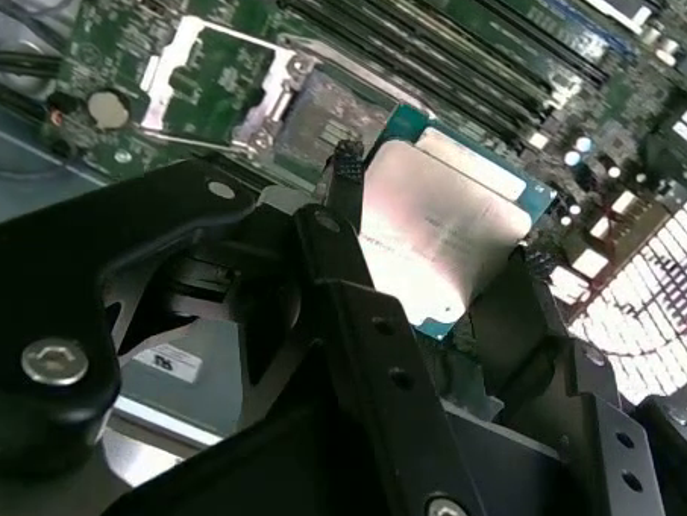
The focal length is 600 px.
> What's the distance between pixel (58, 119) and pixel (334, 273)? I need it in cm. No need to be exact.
30
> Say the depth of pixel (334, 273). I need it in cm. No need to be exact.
10
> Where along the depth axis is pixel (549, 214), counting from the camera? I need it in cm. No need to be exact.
34
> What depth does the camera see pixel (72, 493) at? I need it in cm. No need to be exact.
6
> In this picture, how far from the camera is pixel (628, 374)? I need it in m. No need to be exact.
0.27
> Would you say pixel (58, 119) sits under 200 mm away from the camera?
No
